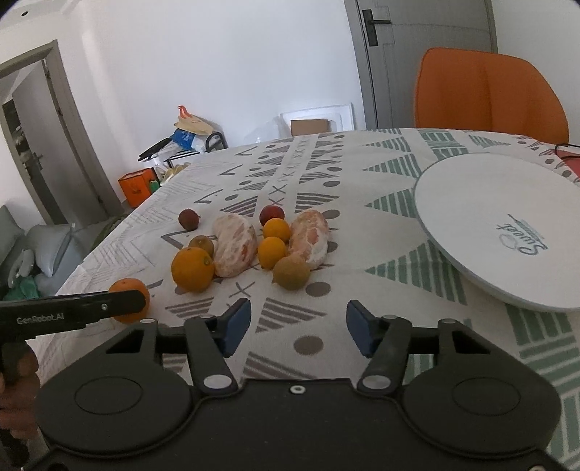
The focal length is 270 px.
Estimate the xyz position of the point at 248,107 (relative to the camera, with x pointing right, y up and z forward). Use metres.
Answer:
(-0.330, 0.889, 1.649)

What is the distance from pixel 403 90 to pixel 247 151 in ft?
4.282

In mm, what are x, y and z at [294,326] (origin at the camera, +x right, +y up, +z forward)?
(-3, -59, 178)

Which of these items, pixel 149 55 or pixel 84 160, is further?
pixel 84 160

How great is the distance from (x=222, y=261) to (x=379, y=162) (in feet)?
0.764

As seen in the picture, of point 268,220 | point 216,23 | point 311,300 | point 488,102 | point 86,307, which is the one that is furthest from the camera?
point 216,23

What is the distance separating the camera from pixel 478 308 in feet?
0.494

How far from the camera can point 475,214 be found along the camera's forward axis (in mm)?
209

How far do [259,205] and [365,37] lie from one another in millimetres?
1468

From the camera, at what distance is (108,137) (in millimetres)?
2021

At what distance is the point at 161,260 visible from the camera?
27.1cm

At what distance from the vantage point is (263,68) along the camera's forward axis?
1.449 m

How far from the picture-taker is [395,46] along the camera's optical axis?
1.167 meters

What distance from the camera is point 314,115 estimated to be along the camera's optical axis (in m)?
1.571

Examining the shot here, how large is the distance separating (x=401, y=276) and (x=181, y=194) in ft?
1.165

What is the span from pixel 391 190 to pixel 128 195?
2.700 meters

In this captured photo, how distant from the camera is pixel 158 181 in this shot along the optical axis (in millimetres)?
1983

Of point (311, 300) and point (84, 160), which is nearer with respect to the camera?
point (311, 300)

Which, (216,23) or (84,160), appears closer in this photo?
(216,23)

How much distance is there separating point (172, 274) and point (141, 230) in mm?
177

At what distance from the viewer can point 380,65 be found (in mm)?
1269

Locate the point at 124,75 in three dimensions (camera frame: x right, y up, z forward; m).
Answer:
(-1.443, 1.364, 1.590)

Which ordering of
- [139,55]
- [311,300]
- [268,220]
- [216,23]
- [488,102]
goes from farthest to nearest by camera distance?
[139,55] → [216,23] → [488,102] → [268,220] → [311,300]
